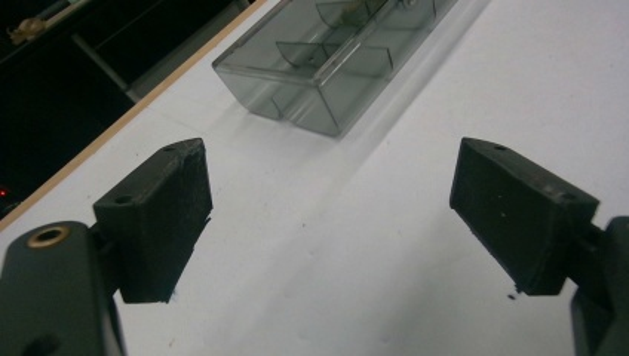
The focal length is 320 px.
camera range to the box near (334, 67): 180 mm
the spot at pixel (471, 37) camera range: 221 mm
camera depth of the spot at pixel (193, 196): 92 mm
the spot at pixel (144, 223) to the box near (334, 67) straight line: 140 mm
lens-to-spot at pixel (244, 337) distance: 151 mm
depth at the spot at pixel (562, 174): 138 mm
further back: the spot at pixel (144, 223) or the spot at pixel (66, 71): the spot at pixel (66, 71)
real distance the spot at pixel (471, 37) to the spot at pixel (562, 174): 126 mm
